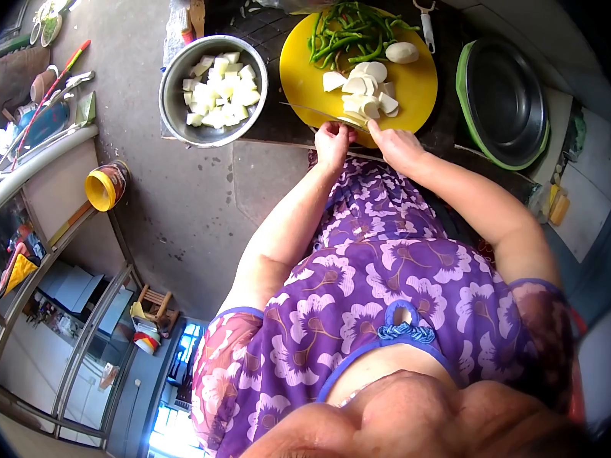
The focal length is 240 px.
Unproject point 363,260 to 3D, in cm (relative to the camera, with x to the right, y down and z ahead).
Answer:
(5.9, 3.2, 23.2)

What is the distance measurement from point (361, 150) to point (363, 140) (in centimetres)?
4.3

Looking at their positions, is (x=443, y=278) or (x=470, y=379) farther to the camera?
(x=443, y=278)

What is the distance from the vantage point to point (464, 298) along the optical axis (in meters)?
0.166

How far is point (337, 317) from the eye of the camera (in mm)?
203

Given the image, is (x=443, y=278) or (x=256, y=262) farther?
(x=256, y=262)

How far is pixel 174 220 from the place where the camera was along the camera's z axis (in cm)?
170.9

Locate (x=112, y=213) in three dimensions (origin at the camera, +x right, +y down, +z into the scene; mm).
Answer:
(-1762, -152, 1615)

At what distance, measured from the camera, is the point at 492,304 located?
0.498 feet

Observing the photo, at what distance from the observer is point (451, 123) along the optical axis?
1.557 feet

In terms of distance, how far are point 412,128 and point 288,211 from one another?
0.348 meters

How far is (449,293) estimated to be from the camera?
7.06 inches

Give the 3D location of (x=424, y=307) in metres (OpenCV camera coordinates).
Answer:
(0.107, 0.070, 0.184)

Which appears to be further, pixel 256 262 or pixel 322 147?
pixel 322 147

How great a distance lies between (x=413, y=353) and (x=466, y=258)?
0.105 m

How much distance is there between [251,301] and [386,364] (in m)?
0.158

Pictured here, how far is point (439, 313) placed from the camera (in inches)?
6.77

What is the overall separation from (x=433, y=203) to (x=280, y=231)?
290 mm

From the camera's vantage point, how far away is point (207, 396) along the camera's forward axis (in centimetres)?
14.7

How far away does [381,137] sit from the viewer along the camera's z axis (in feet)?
1.251

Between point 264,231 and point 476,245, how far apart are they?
1.160ft

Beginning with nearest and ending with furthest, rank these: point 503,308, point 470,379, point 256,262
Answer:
point 470,379
point 503,308
point 256,262

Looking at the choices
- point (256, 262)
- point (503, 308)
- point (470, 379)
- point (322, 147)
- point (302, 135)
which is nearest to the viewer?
point (470, 379)
